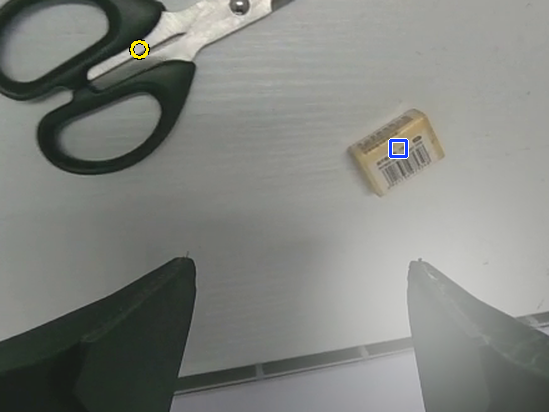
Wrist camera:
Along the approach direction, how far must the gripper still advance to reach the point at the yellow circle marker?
7.1cm
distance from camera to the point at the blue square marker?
19.6cm
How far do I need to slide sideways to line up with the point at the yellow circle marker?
5.7cm left
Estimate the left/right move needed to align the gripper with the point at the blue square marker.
3.8cm right
